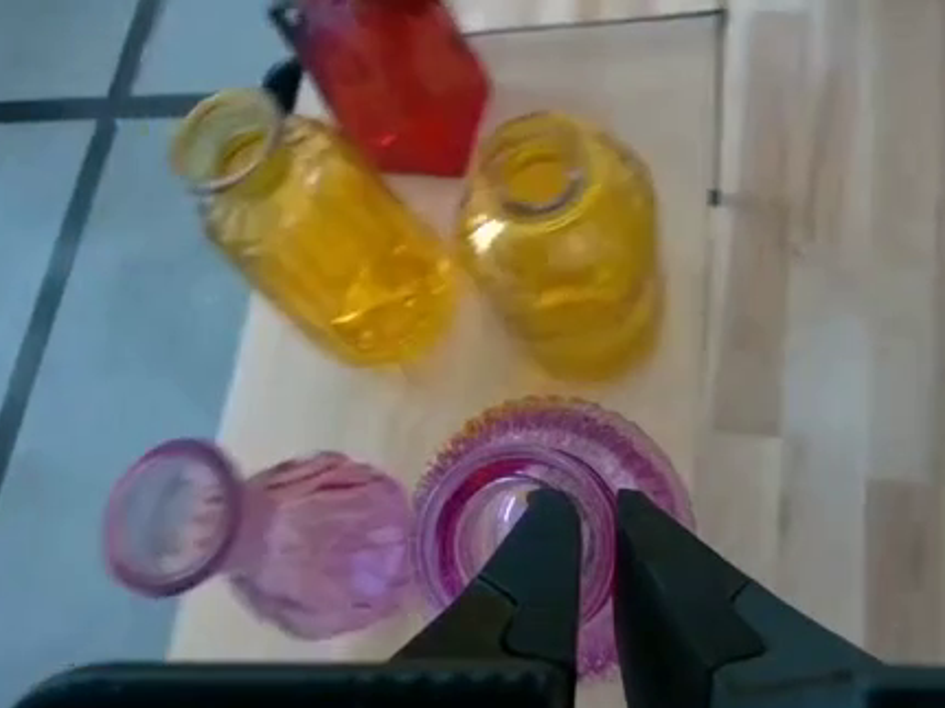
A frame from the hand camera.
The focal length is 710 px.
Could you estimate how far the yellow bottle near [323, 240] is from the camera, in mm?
222
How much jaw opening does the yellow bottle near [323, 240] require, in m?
0.054
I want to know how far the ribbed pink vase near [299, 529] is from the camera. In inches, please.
8.5
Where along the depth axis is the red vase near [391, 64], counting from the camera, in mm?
263
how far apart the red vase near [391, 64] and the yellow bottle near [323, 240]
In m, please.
0.087
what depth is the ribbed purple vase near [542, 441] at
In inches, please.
4.7
